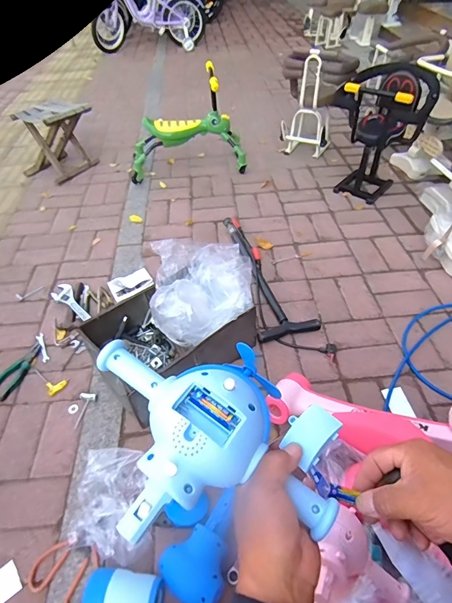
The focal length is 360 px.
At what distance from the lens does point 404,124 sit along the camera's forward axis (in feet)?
4.479

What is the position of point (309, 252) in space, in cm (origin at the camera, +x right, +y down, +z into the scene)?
(31.0, -18.4, 135.6)

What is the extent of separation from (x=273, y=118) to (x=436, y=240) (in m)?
1.374

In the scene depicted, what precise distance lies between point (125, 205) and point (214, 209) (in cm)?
38.2

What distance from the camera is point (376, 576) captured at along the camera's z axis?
625 mm

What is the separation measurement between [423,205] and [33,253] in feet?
5.206

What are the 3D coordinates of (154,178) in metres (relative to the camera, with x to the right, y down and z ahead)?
(-0.345, -0.592, 1.753)

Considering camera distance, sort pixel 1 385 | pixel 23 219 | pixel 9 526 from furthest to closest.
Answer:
pixel 23 219, pixel 1 385, pixel 9 526

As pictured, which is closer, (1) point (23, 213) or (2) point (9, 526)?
(2) point (9, 526)

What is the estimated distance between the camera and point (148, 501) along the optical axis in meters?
0.329

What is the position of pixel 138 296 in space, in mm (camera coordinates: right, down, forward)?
(-249, -15, 1031)

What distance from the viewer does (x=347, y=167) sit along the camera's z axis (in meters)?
1.771

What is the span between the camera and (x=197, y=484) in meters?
0.334

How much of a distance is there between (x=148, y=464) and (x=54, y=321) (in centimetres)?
95.6

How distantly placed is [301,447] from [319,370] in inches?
27.43

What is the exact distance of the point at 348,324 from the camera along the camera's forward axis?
112.2cm

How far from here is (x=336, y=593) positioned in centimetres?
59.3

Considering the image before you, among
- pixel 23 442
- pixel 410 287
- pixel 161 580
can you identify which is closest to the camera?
pixel 161 580

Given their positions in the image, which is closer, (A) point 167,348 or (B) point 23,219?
(A) point 167,348

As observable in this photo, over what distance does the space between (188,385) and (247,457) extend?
3.44 inches

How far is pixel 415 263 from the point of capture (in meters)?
1.291

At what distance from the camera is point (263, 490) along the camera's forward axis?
31.5 cm

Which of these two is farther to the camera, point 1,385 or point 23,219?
point 23,219
